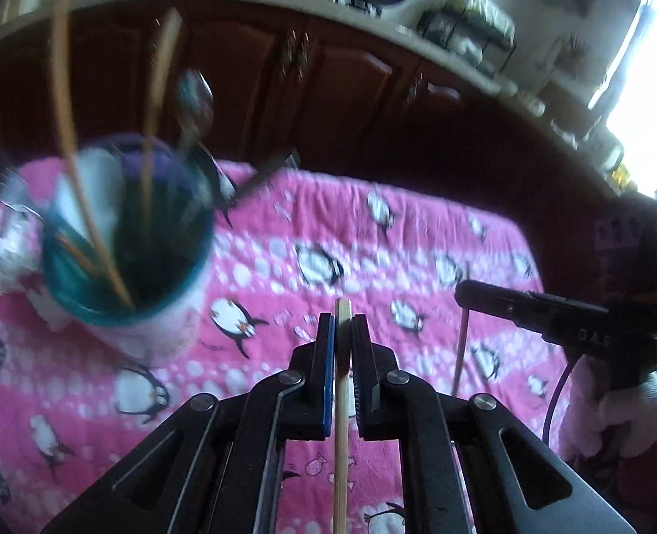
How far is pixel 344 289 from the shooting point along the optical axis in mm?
314

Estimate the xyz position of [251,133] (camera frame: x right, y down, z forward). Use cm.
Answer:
(-25.8, -43.5, 83.8)

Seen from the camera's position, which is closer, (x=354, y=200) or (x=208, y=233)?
(x=208, y=233)

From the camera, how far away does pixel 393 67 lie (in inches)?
28.86

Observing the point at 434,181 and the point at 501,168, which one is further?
the point at 434,181

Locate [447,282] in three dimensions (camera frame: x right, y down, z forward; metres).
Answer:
(0.167, 0.023, 0.374)

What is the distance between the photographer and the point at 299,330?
0.265m

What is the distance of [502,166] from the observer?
88.0 cm

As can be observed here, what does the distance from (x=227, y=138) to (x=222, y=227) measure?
2.299 feet

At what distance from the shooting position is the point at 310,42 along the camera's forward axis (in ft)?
2.055

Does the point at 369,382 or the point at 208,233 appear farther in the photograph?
the point at 208,233

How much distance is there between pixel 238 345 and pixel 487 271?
1.270ft

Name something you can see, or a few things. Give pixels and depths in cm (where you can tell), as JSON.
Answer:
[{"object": "spoon", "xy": [195, 102], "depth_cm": 13.5}, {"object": "wooden chopstick", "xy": [343, 397]}]

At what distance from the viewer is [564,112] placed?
0.904 m

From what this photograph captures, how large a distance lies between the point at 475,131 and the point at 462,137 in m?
0.070

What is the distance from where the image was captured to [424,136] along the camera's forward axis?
99.0 cm

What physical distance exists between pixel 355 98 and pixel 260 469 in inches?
38.33

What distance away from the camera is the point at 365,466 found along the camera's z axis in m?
0.200
